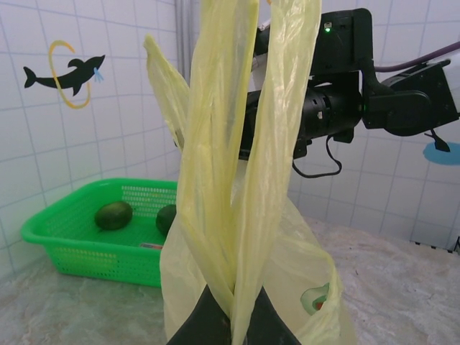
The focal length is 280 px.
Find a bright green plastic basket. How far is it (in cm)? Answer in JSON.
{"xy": [86, 251], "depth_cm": 44.0}
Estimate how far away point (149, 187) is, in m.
0.65
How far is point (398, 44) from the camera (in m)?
0.57
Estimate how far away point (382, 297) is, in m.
0.45
